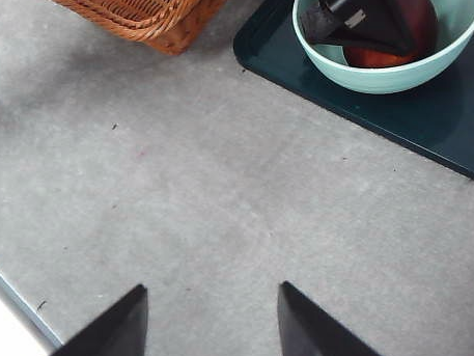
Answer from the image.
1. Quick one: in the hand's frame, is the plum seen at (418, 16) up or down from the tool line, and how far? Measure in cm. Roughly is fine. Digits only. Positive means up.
6
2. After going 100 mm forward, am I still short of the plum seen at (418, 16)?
yes
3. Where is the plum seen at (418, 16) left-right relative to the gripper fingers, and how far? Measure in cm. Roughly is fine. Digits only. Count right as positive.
13
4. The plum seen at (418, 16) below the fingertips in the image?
no
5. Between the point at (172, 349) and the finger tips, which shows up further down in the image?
the point at (172, 349)
